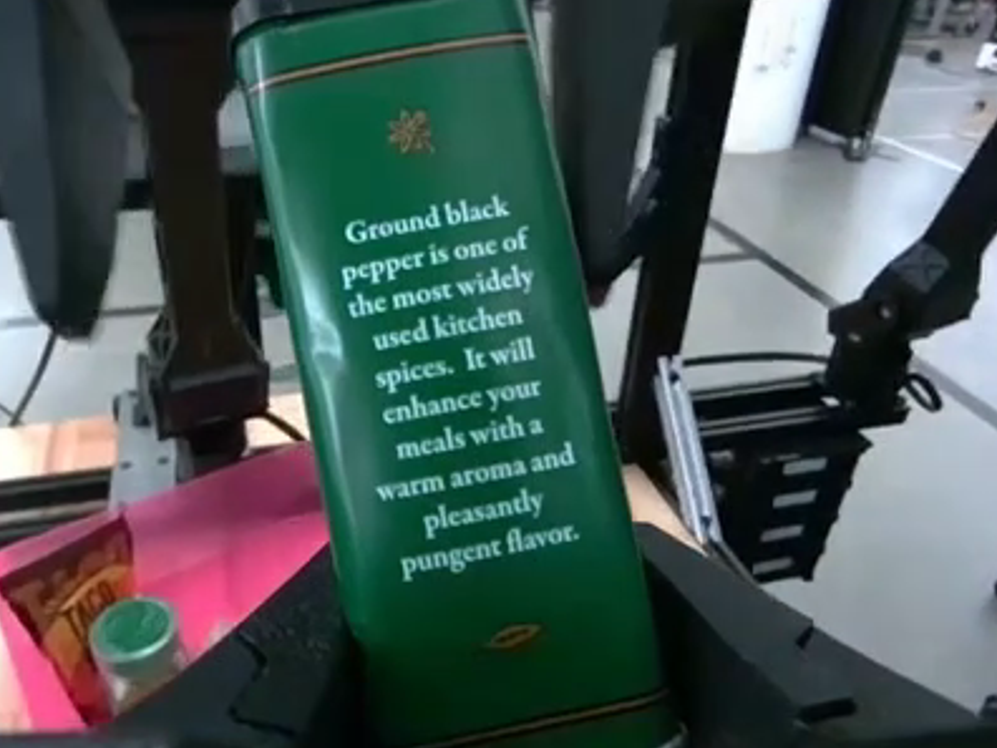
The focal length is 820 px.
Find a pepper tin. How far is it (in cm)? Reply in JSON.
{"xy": [449, 399], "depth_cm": 7.4}
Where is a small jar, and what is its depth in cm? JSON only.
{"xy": [132, 643], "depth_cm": 40.9}
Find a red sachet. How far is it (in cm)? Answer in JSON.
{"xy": [69, 598], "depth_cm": 45.7}
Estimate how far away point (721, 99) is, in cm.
55.3
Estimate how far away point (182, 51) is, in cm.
41.8
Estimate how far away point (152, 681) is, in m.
0.412
